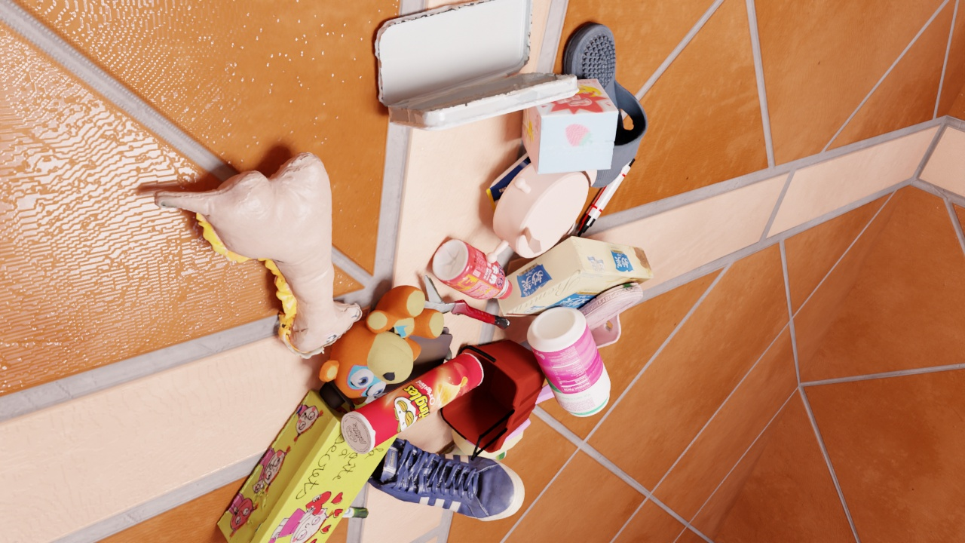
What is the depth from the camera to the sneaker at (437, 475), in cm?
98.2
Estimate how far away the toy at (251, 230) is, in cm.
70.3
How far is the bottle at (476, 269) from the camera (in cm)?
92.4
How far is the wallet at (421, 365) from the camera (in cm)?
94.8
